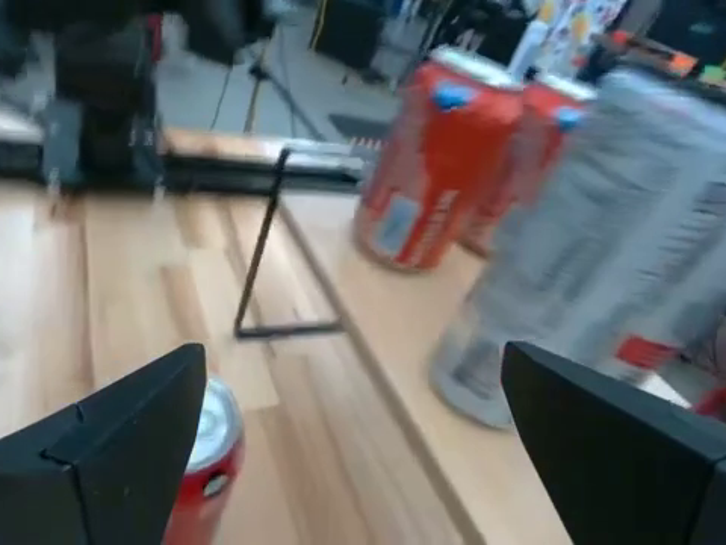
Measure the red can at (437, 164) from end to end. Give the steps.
True span ≈ 13.3 cm
Edges: (395, 267), (482, 57)
Apparent span = √((482 − 395)² + (267 − 57)²) = 227 px
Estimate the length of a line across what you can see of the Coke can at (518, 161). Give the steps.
True span ≈ 13.1 cm
Edges: (467, 249), (567, 79)
Apparent span = √((567 − 467)² + (249 − 79)²) = 197 px
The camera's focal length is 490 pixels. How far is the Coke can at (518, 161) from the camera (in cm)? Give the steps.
Distance from the camera = focal length × true span ÷ apparent span = 490 × 13.1 ÷ 197 = 32.6 cm
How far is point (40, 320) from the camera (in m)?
0.384
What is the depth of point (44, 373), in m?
0.350
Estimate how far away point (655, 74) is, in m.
0.162
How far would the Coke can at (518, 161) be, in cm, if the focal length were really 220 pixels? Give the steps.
Distance from the camera = focal length × true span ÷ apparent span = 220 × 13.1 ÷ 197 = 14.6 cm
